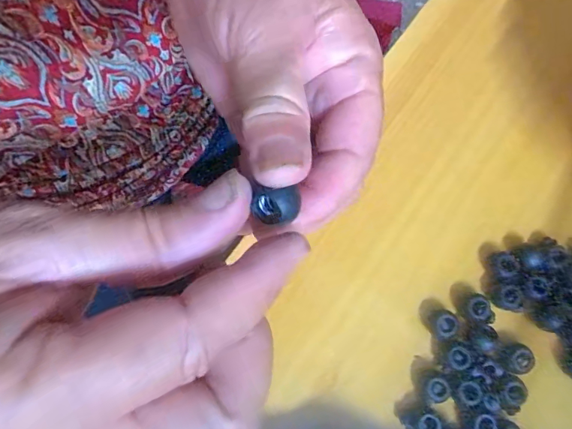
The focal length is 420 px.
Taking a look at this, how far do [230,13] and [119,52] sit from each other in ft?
0.32

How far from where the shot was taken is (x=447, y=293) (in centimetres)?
23.5

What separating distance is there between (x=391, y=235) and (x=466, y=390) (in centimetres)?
9.0

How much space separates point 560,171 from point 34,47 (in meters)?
0.29

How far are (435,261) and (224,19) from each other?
17.6cm

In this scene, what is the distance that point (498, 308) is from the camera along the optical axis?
0.753 ft

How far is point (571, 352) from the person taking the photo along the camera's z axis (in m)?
0.23

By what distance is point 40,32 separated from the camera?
0.581 ft

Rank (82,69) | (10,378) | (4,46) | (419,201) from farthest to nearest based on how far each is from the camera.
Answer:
(419,201) > (82,69) > (4,46) > (10,378)

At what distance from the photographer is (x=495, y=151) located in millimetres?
263

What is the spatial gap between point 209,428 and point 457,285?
17.9 cm

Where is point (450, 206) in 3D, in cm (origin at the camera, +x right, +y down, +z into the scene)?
(9.9, -0.5, 25.2)

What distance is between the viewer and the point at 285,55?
5.45 inches

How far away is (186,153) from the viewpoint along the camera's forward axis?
29.5 centimetres

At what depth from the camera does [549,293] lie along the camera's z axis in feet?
0.75

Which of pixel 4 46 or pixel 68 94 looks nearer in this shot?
pixel 4 46

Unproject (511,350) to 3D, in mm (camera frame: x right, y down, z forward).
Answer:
(120, 72, 223)

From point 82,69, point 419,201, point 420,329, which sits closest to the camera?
point 82,69

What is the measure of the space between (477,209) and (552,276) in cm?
5.3

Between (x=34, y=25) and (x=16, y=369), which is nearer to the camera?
(x=16, y=369)

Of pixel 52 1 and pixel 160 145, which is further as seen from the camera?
pixel 160 145

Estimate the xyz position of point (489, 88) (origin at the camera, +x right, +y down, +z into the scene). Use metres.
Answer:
(0.135, -0.083, 0.278)

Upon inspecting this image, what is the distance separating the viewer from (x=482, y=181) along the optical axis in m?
0.26
